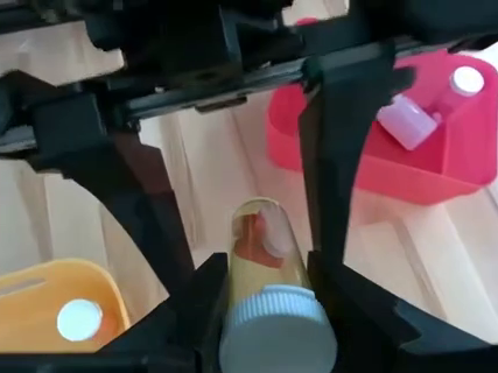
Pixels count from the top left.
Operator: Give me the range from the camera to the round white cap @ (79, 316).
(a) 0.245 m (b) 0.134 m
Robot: a
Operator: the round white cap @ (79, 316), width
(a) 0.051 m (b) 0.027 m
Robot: b
